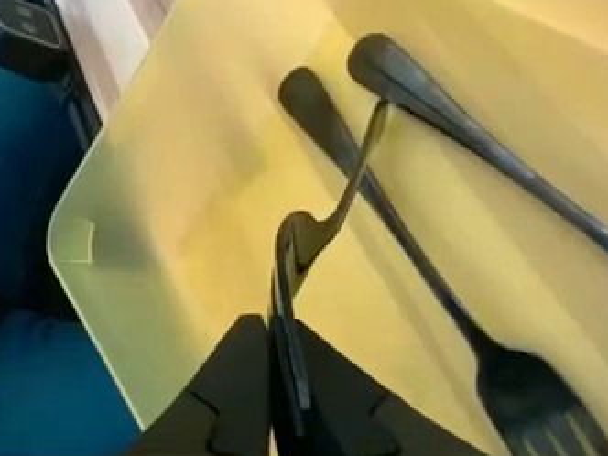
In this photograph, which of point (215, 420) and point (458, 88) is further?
point (458, 88)

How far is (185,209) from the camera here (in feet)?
0.919

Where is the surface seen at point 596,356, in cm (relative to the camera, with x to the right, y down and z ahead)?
(8.4, 3.8, 18.7)

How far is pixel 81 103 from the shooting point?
36.5 centimetres

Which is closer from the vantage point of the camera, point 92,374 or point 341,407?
point 341,407

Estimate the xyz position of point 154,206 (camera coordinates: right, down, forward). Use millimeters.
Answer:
(-69, -10, 267)

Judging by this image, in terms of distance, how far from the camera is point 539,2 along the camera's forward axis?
0.703 feet

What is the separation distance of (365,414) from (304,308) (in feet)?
0.579

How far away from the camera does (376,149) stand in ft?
0.778

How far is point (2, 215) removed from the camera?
619 mm

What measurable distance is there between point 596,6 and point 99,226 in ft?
0.654

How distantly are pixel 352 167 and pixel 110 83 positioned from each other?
186 mm

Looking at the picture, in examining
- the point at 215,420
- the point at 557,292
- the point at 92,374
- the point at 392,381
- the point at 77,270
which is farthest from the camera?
the point at 92,374

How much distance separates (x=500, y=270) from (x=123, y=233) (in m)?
0.157

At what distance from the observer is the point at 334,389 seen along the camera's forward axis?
77 mm

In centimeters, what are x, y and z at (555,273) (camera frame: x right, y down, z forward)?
(7.6, 1.4, 19.5)

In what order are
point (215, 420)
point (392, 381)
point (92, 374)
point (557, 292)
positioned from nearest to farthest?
point (215, 420) → point (557, 292) → point (392, 381) → point (92, 374)

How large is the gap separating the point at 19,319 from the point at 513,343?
0.523 meters

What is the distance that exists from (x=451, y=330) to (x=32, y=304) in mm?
530

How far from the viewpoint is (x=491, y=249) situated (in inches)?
8.18

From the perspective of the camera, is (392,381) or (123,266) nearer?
(392,381)

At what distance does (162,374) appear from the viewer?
24.7 centimetres

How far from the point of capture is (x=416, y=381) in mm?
217
